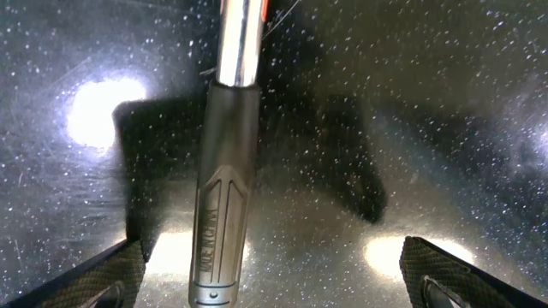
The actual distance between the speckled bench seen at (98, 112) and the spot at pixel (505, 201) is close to 6.6 in.
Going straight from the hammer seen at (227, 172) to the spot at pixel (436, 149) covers 3.2 in.
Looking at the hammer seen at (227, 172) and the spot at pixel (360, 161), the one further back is the spot at pixel (360, 161).
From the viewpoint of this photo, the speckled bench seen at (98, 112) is 3.6 in away.
